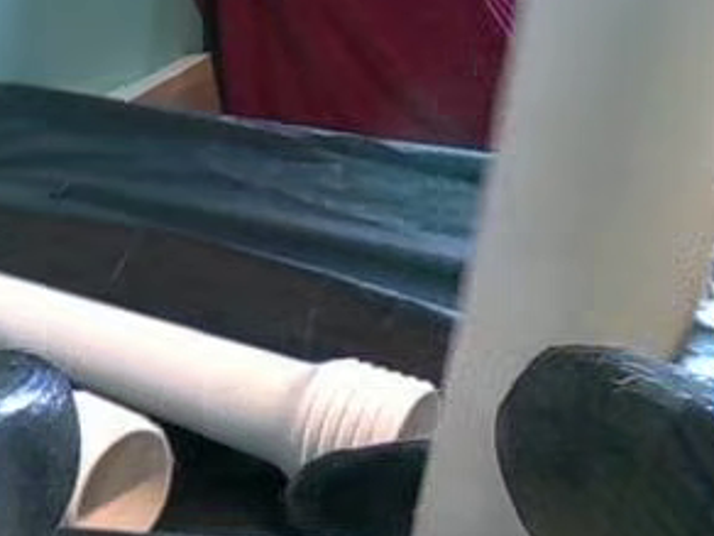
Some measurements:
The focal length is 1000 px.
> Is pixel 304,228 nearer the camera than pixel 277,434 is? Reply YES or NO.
NO.
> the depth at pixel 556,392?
The range from the camera to pixel 556,392 is 3.8 inches.
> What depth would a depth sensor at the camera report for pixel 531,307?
Pixel 531,307 lies at roughly 5.6 inches from the camera.
